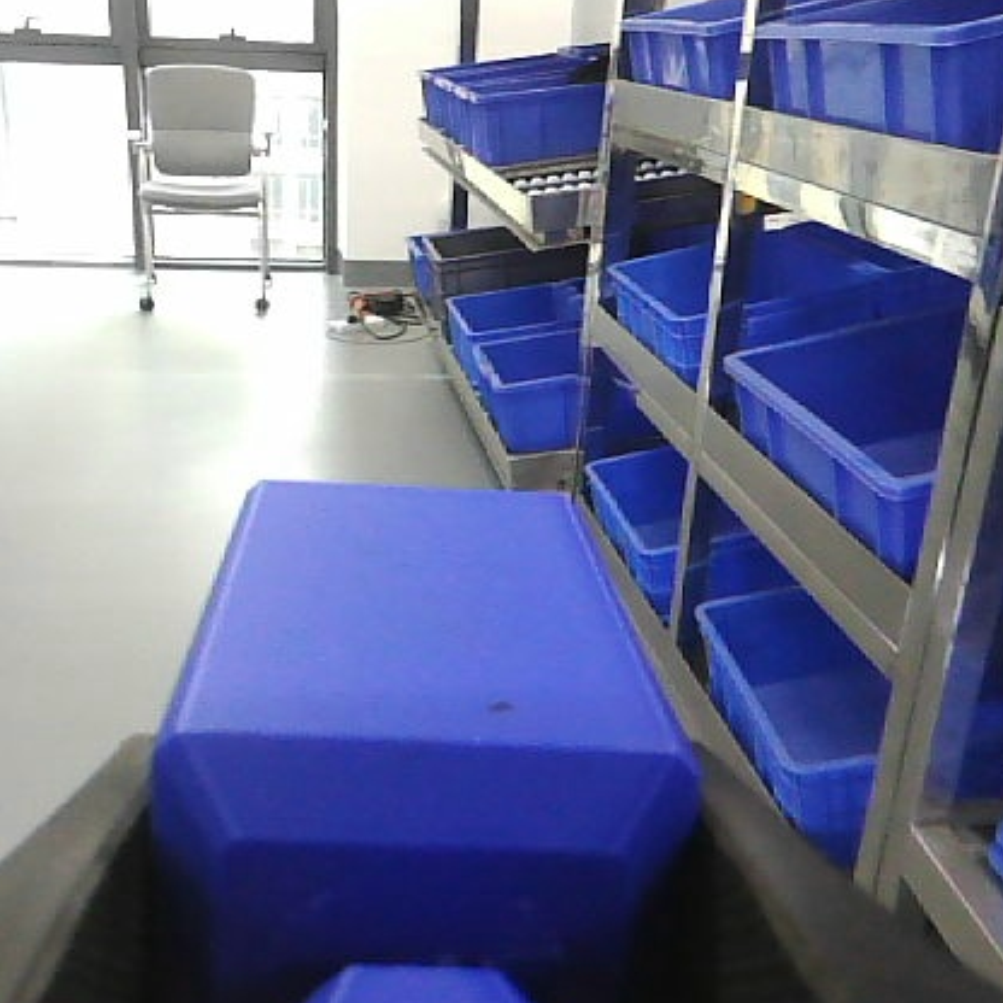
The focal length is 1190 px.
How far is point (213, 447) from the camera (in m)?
3.23
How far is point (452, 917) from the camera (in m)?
0.10
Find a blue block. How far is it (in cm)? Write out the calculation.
Location: (423, 688)
Endpoints: (150, 813), (698, 813)
Span in the image = 698 - 150 = 548 px
Physical span ≈ 4.7 cm
Distance = focal length × physical span / span in the image = 1190 × 4.7 / 548 = 10.2 cm
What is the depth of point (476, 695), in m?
0.11
